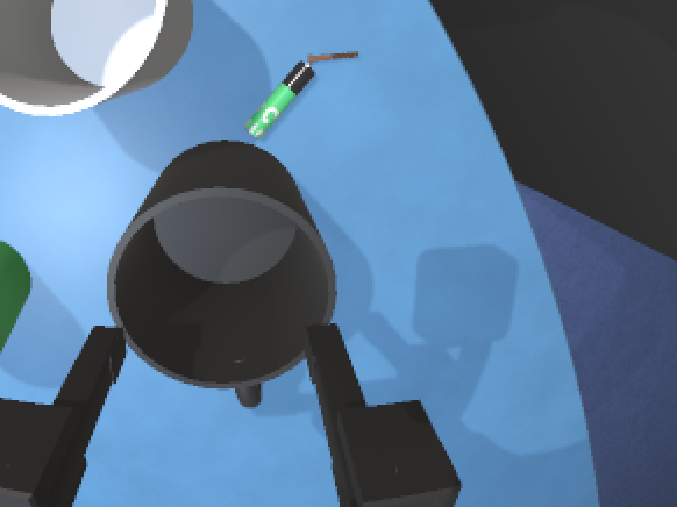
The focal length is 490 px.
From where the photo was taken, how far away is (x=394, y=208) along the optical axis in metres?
0.274

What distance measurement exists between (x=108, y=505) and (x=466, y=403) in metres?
0.283

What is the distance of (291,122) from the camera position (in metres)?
0.243

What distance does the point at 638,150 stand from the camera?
2.152 feet

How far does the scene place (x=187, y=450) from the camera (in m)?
0.317

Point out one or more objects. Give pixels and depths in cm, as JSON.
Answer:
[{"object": "mug", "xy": [222, 270], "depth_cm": 26.3}, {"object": "battery", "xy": [280, 98], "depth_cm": 22.8}]

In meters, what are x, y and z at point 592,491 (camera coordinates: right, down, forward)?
(0.289, 0.275, 0.462)

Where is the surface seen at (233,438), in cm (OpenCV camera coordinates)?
(-6.5, 13.0, 31.9)

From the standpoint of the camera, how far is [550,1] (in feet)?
2.050

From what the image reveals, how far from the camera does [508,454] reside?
0.388 meters

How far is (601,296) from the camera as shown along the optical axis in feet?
5.075

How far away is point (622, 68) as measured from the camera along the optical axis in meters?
0.579
